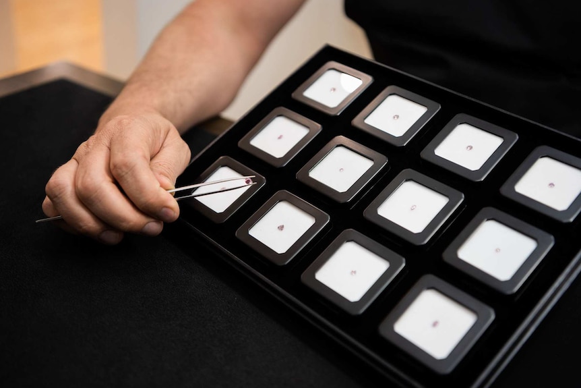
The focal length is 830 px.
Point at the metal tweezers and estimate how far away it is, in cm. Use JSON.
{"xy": [192, 194], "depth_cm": 58.4}
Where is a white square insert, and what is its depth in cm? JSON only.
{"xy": [435, 323], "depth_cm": 48.8}
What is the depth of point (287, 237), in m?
0.54
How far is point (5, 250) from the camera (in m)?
0.58
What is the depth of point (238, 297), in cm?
54.3
